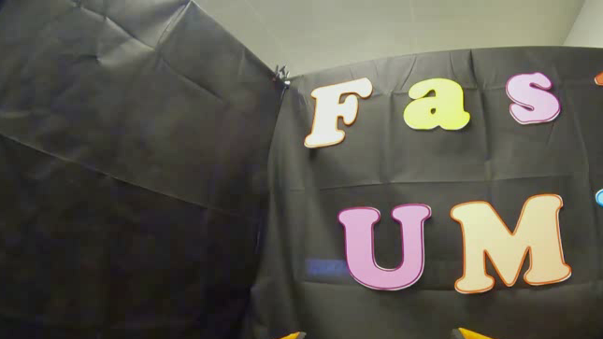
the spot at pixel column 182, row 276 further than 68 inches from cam no
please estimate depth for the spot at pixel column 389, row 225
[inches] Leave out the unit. 33.6
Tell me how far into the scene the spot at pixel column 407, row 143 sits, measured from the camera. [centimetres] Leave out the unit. 91.7
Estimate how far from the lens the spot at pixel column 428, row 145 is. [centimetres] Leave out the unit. 87.0
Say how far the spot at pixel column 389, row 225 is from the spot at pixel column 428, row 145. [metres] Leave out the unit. 0.316
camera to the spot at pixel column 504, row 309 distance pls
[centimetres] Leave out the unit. 56.9
